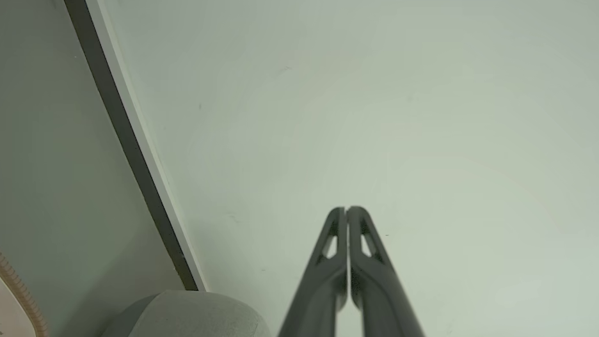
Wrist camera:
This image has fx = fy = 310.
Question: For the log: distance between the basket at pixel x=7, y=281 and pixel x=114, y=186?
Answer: 0.384 m.

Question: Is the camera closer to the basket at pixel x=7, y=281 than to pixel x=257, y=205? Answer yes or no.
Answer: Yes.

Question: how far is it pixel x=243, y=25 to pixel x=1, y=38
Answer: 0.350 m.

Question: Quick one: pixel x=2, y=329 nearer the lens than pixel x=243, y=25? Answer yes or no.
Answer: Yes.

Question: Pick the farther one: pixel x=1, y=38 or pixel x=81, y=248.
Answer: Pixel x=81, y=248.

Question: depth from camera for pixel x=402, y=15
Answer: 0.529 m.

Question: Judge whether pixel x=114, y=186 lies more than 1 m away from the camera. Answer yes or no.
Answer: No.

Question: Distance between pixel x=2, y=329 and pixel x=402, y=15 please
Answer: 0.708 m.

